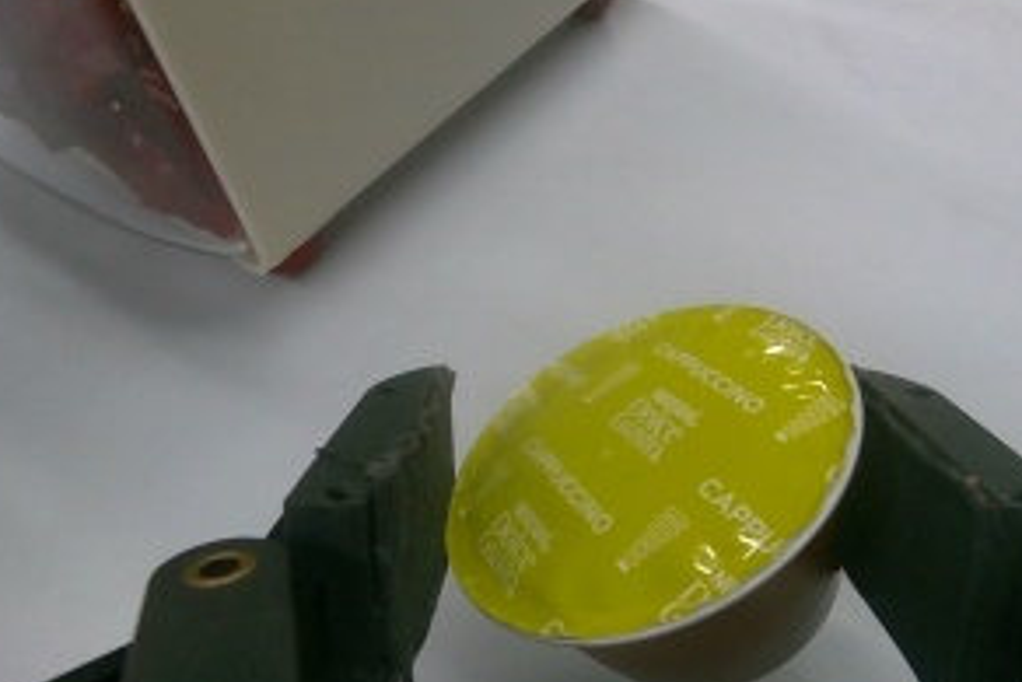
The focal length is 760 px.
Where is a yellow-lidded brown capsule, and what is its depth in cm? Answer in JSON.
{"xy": [659, 477], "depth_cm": 8.3}
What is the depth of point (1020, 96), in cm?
21.2
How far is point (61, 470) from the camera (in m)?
0.149
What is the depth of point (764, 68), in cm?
21.8
